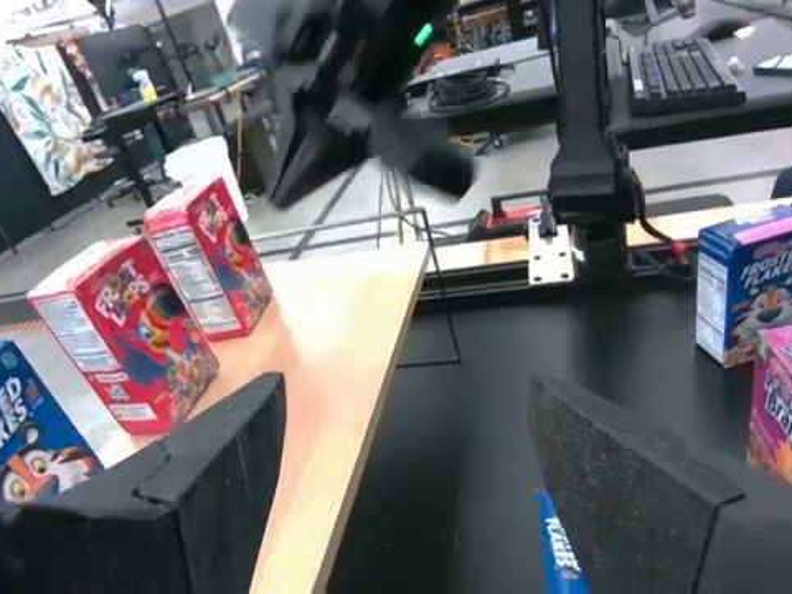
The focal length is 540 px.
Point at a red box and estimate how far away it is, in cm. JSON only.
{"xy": [108, 302], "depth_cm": 32.9}
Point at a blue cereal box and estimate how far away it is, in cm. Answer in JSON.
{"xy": [759, 249], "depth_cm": 41.0}
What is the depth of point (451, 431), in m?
0.493
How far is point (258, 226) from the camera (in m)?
3.698
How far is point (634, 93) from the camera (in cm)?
90.0
